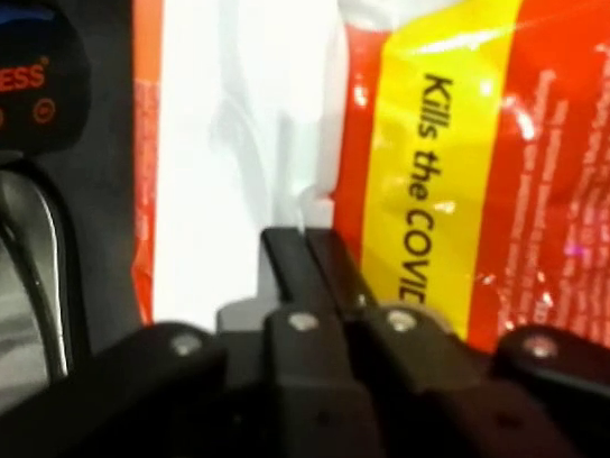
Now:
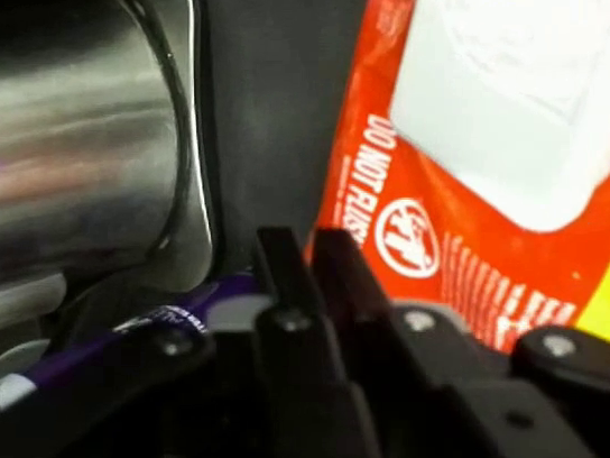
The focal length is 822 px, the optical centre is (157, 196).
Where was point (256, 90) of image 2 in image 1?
[120, 320]
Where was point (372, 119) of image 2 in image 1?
hidden
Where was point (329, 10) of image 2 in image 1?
hidden
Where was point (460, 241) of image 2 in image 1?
out of view
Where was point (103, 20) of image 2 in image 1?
out of view
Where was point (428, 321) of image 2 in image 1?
on the gripper
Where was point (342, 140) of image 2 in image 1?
hidden
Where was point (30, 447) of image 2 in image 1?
on the gripper
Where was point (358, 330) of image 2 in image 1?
on the gripper
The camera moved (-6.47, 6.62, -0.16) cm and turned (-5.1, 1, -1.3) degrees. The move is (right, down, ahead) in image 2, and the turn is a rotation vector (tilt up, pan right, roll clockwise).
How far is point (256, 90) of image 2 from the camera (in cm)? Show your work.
Match in image 1: (120, 320)
Lens distortion: small
With the camera's turn undone = (120, 320) rotated by (5.1, -1, 1.3) degrees = (104, 245)
Shift in y = 245 - 90 = 155 px
Pixels from centre = 245 - 196 = 49 px
Depth = (focal length × move down - pixels from centre × move ahead) / shift = (822 × 6.62 - 49 × (-0.16)) / 155 = (5441.64 - (-7.84)) / 155 = 5449.48 / 155 = 35.2 cm
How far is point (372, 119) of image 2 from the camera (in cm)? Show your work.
Match in image 1: hidden, so can't triangulate
Depth by eye ≈ 25.2 cm
